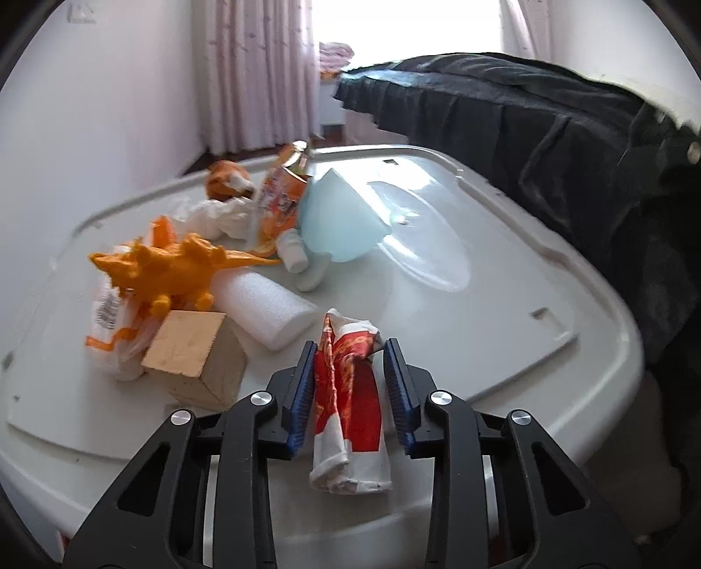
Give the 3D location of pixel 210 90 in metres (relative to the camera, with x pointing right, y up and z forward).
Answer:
(-0.951, 1.304, 1.259)

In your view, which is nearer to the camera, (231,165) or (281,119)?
(231,165)

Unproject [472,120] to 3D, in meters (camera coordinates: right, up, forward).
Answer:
(0.186, 0.259, 0.334)

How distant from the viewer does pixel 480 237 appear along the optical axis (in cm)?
21.7

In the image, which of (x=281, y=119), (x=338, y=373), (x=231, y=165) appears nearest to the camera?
(x=338, y=373)

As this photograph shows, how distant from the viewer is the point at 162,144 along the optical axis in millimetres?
935

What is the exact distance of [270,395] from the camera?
0.251ft

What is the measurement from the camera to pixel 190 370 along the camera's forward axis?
0.288 feet

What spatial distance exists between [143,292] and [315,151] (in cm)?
33.0

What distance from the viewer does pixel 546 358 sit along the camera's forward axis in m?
0.126

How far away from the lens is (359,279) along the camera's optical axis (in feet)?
0.585

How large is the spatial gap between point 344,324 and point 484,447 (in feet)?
0.256

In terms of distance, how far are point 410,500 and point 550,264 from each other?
21.4 cm

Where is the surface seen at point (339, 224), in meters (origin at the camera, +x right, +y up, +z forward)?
(-0.008, 0.038, 0.163)

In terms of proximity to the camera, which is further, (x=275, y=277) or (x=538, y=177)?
(x=538, y=177)

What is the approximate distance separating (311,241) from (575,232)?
283mm

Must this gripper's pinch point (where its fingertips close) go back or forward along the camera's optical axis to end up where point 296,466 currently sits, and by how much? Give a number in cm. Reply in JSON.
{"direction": "back", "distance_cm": 3.7}

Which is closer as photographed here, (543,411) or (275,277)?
(543,411)

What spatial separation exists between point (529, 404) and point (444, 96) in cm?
49.3

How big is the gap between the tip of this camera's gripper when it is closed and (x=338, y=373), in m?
0.034

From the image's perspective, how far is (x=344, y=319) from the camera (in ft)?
0.398

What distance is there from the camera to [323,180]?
0.163 meters

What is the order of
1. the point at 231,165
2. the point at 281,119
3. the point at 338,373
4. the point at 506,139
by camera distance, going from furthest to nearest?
the point at 281,119
the point at 506,139
the point at 231,165
the point at 338,373

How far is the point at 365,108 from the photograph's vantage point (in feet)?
2.546

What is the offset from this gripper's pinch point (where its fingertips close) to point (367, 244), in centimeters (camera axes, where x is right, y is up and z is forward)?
(0.9, 6.1, 4.3)

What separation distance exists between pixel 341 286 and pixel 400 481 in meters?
0.120

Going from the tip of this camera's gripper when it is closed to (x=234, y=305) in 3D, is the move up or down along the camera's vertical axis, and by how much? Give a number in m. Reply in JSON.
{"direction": "up", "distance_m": 0.024}
